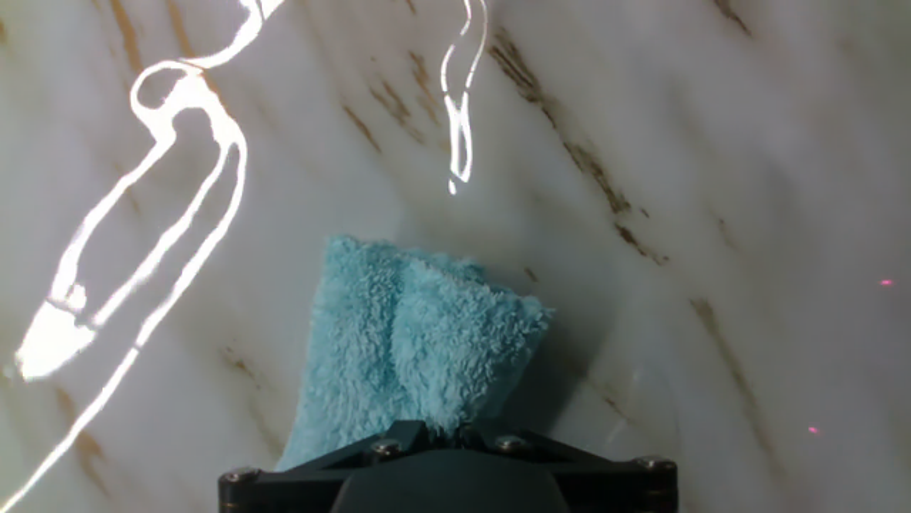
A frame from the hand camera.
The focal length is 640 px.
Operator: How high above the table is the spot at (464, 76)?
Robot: Roughly 0.0 cm.
